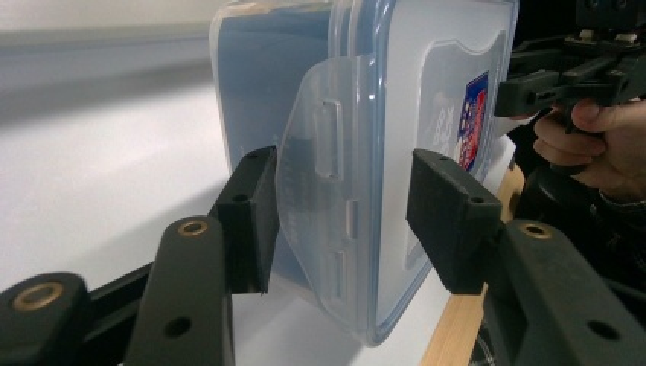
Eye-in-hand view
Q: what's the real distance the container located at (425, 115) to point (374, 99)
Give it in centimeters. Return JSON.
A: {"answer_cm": 6.2}
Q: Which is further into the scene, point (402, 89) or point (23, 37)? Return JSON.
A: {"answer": "point (23, 37)"}
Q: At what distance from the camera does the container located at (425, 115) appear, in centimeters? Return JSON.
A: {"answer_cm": 15.0}
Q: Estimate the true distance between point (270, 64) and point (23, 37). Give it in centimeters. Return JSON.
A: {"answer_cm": 13.1}
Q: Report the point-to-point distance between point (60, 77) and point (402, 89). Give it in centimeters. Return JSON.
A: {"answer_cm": 17.2}
